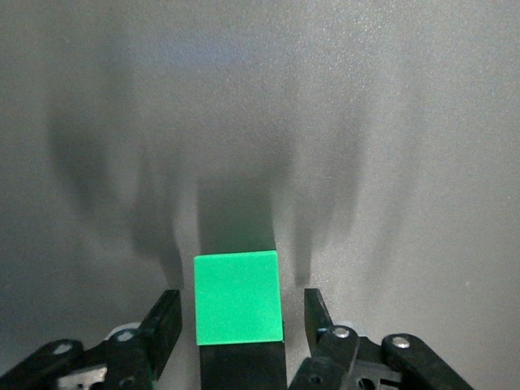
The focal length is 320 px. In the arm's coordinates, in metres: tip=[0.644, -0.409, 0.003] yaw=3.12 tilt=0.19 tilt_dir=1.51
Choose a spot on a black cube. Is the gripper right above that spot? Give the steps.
Black cube: pixel (244, 367)
Going straight down, the gripper lands at: (242, 317)
Gap right in the picture ≈ 0.003 m
Gap up in the picture ≈ 0.001 m
Picture right, in the arm's axes = (cos(yaw), sin(yaw)) = (cos(3.12), sin(3.12)) = (-1.000, 0.022)
Picture up, in the arm's axes = (-sin(yaw), cos(yaw)) = (-0.022, -1.000)
Move = gap right × picture right + gap up × picture up = 0.003 × (-1.000, 0.022) + 0.001 × (-0.022, -1.000) = (-0.003, -0.001) m
Target = tip + move = (0.644, -0.409) + (-0.003, -0.001) = (0.641, -0.410) m
Distance to move = √((-0.003)² + (-0.001)²) = 0.003 m
Lined up (within 0.02 m)? 0.003 < 0.02, so yes
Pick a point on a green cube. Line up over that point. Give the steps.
Green cube: pixel (237, 296)
Going straight down, the gripper lands at: (242, 317)
Gap right in the picture ≈ 0.000 m
Gap up in the picture ≈ 0.031 m
Picture right, in the arm's axes = (cos(yaw), sin(yaw)) = (cos(3.12), sin(3.12)) = (-1.000, 0.022)
Picture up, in the arm's axes = (-sin(yaw), cos(yaw)) = (-0.022, -1.000)
Move = gap right × picture right + gap up × picture up = 0.000 × (-1.000, 0.022) + 0.031 × (-0.022, -1.000) = (-0.001, -0.031) m
Target = tip + move = (0.644, -0.409) + (-0.001, -0.031) = (0.643, -0.440) m
Distance to move = √((-0.001)² + (-0.031)²) = 0.031 m
Lined up already (within 0.02 m)? 0.031 ≥ 0.02, so no
